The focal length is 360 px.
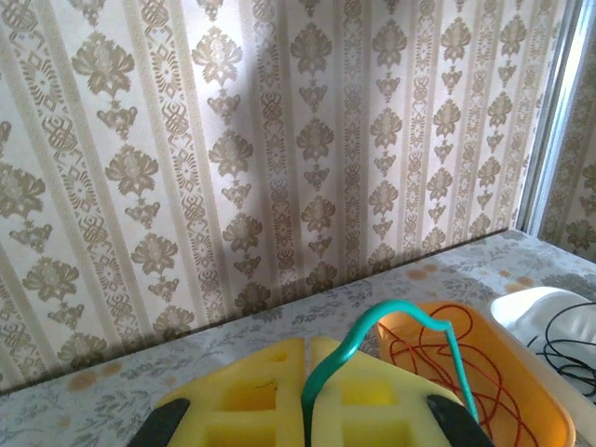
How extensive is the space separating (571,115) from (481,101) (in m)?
0.227

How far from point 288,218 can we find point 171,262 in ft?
0.671

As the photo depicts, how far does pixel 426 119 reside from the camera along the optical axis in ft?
2.213

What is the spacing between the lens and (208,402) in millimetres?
63

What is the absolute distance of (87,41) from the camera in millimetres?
426

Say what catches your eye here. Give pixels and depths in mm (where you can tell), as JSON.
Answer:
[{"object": "green cable", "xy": [410, 312]}, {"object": "white bin", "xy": [535, 312], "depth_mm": 587}]

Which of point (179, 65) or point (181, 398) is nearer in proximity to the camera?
point (181, 398)

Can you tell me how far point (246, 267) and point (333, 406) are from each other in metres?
0.585

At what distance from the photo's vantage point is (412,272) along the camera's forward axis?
74.8 cm

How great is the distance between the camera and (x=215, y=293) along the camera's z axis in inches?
24.85

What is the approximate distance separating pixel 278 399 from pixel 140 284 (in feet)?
1.852

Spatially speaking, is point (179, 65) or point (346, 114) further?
point (346, 114)

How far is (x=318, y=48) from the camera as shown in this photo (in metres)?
0.542

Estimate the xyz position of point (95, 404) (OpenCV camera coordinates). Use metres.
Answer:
(-0.289, 0.253, 0.504)

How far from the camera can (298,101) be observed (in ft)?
1.840

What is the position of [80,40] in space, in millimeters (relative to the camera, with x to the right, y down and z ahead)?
(-260, -217, 423)

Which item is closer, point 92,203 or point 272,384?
point 272,384

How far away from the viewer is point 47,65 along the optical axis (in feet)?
1.379
